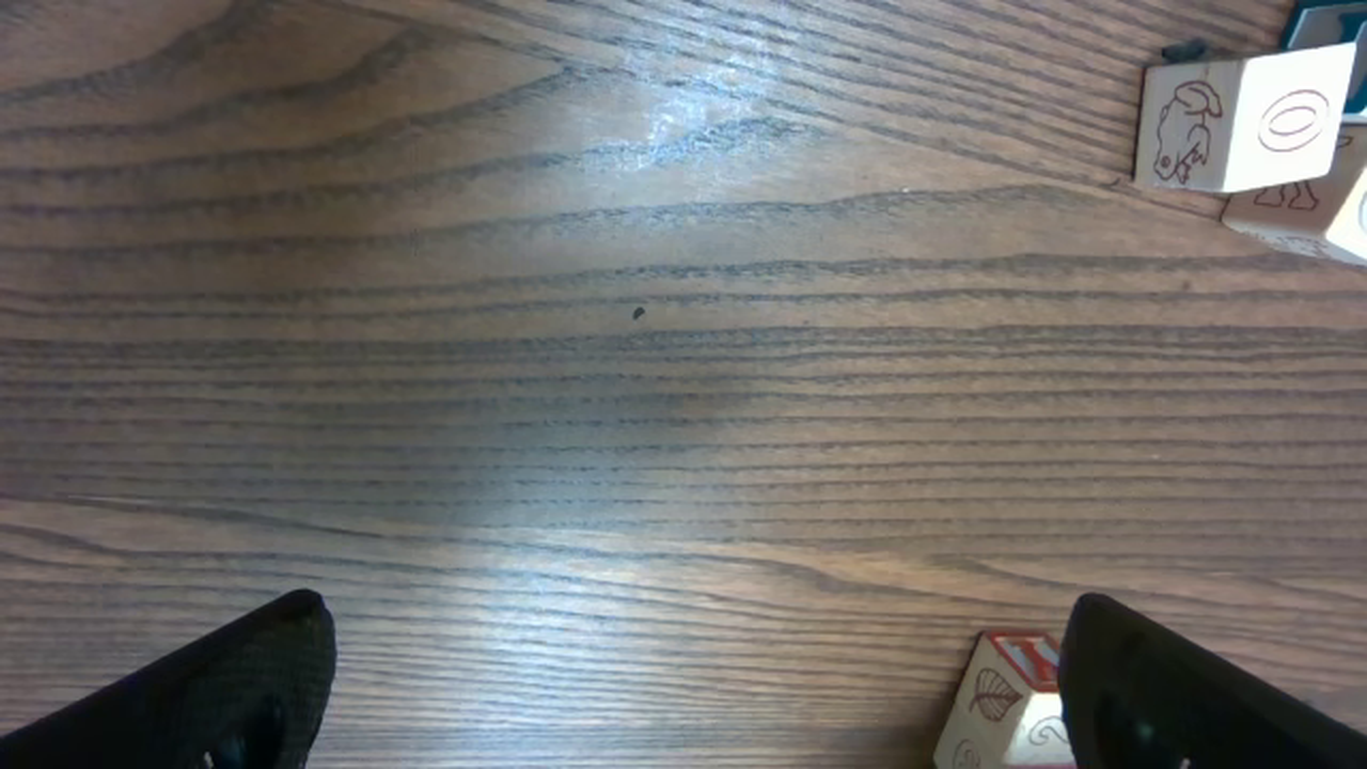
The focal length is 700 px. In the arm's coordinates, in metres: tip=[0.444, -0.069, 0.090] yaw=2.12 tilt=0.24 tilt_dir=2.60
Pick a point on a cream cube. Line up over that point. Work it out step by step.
Cream cube: pixel (1242, 116)
Where the gripper would land: (604, 393)
Error right in the image ~ 0.147 m
Error up in the image ~ 0.072 m
Image right, in the arm's axes = (cos(yaw), sin(yaw)) = (cos(2.12), sin(2.12)) = (-0.522, 0.853)
Image up, in the arm's axes = (-sin(yaw), cos(yaw)) = (-0.853, -0.522)
Move = error right * image right + error up * image up = 0.147 * (-0.522, 0.853) + 0.072 * (-0.853, -0.522) = (-0.138, 0.088) m
Goal = tip + move = (0.444, -0.069) + (-0.138, 0.088) = (0.306, 0.019) m
Distance to move = sqrt((-0.138)**2 + 0.088**2) = 0.164 m
Lined up to begin with (within 0.02 m)? 0.164 >= 0.02, so no
